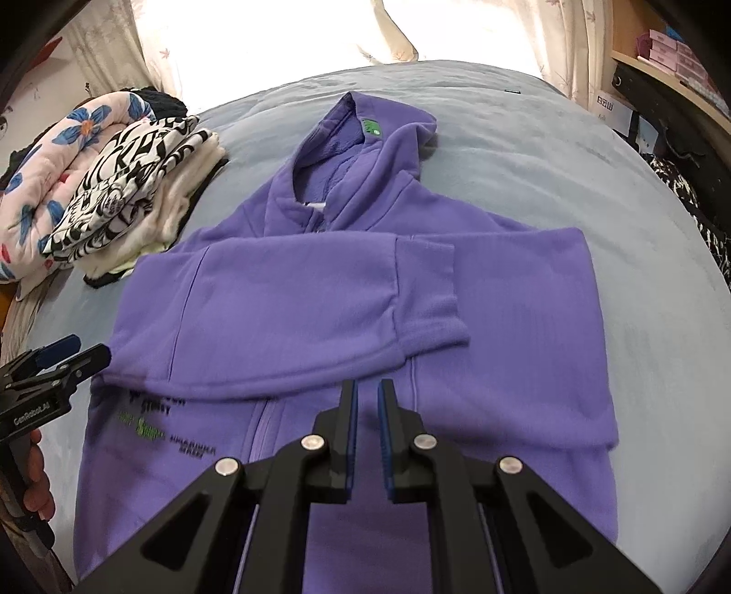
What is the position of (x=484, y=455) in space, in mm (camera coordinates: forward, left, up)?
(140, -70, -83)

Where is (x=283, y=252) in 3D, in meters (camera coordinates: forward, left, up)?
(0.232, 0.072, 0.054)

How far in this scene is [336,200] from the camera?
25.3 centimetres

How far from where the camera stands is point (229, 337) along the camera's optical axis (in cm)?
19.7

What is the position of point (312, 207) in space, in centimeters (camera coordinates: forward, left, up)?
(26.9, 5.5, 11.1)

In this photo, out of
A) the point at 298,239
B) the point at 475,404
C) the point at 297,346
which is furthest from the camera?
the point at 298,239

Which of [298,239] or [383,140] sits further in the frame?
[383,140]

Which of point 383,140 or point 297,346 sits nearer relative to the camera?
point 297,346

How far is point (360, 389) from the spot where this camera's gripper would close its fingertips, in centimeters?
4.5

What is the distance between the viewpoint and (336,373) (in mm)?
177

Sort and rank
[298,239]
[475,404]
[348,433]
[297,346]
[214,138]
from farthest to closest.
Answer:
[214,138], [298,239], [297,346], [475,404], [348,433]

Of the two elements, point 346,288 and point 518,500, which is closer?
point 518,500

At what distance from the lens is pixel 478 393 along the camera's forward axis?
6.26 inches

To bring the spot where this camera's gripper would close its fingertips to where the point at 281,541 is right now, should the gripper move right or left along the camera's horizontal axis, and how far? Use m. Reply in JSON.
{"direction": "left", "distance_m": 0.018}

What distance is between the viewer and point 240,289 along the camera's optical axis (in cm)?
22.4

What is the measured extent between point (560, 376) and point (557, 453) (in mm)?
52

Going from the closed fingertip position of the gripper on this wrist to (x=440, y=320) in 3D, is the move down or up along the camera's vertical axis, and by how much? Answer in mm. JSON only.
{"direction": "up", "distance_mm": 32}

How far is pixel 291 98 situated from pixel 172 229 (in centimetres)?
54.4

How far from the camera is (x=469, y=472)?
0.220 ft

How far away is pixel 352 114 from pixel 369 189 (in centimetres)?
21.1

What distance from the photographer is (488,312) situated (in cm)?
18.6

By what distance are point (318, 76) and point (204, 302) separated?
98.1cm

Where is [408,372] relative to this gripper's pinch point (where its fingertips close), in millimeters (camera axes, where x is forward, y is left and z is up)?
(46, -26, 0)

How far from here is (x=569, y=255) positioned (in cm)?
18.7

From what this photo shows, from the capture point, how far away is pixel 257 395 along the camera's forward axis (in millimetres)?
178

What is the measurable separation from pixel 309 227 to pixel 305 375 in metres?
0.155

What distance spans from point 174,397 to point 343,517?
6.69 inches
